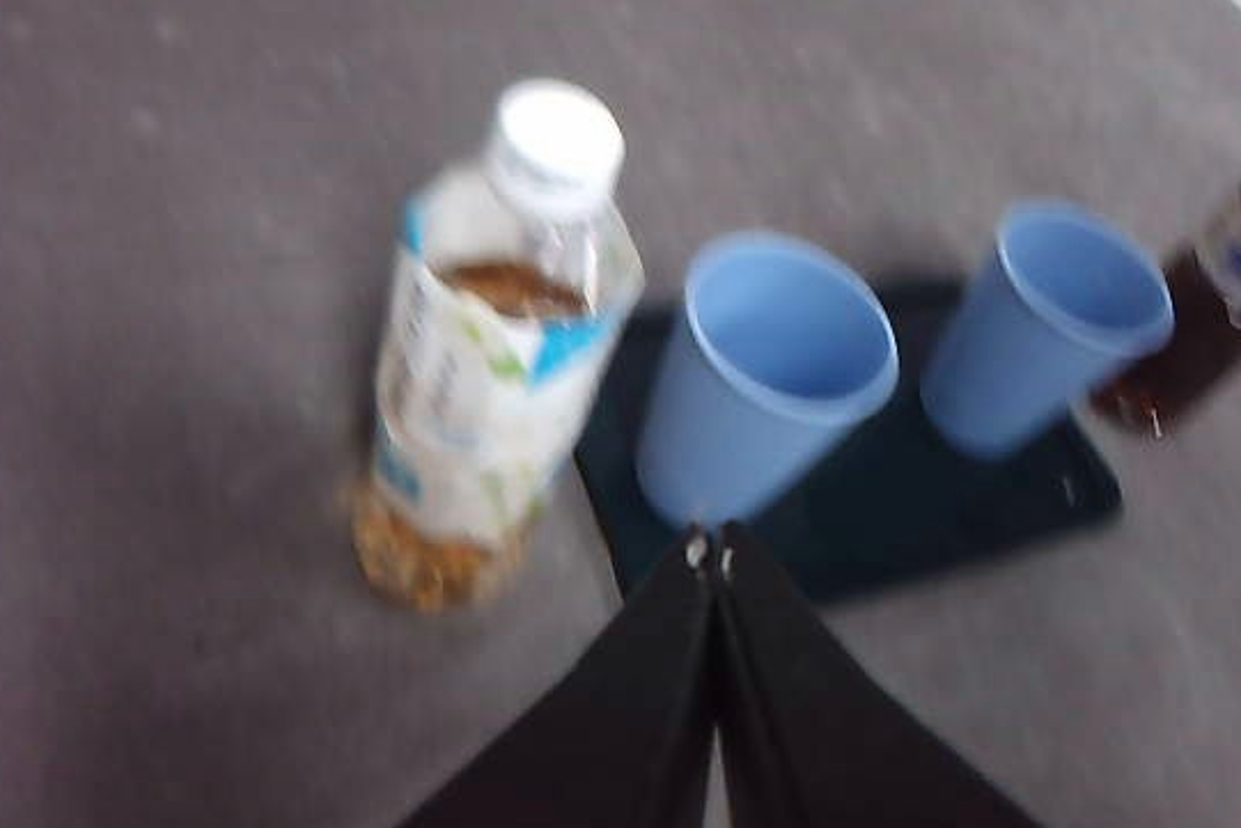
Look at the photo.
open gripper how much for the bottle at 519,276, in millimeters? 62 mm
